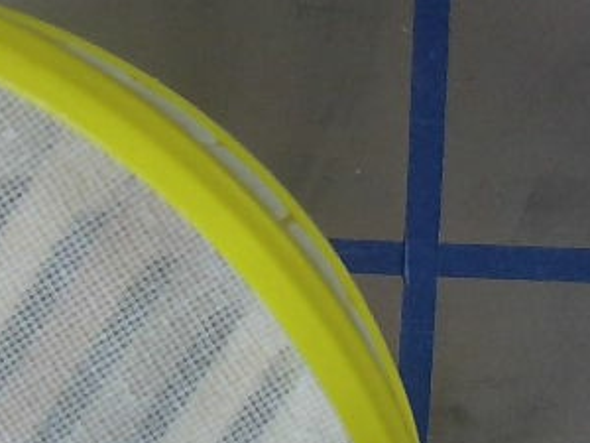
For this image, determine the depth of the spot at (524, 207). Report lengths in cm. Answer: 25.9 centimetres
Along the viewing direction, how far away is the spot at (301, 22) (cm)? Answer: 25.9 centimetres
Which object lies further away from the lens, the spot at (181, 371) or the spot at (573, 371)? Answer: The spot at (573, 371)
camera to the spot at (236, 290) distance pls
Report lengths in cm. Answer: 15.0 centimetres
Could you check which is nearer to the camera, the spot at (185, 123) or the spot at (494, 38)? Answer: The spot at (185, 123)
